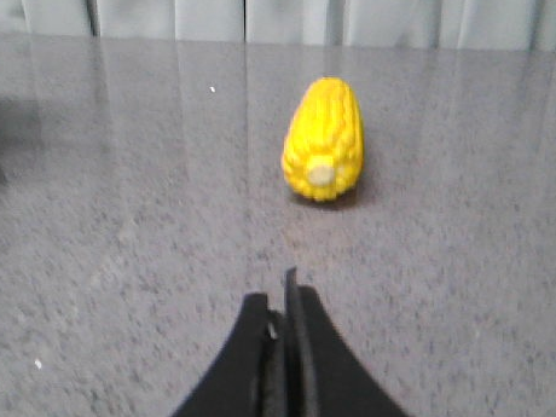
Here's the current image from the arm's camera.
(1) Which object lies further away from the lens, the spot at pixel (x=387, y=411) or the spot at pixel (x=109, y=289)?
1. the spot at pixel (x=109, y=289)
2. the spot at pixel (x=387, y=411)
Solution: 1.
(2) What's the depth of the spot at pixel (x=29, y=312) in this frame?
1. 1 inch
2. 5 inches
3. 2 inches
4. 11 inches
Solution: 4.
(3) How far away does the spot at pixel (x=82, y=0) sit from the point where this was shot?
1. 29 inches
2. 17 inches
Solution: 1.
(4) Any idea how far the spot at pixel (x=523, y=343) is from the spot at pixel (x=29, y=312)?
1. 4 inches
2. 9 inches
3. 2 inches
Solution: 2.
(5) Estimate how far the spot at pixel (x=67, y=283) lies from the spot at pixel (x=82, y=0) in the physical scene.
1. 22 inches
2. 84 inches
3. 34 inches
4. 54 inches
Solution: 1.
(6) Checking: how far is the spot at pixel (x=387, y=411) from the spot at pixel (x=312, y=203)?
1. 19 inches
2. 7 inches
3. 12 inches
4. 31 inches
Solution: 3.
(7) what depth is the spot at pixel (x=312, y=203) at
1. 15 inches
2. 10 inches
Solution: 1.
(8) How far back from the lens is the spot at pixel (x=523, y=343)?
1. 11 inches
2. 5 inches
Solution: 1.
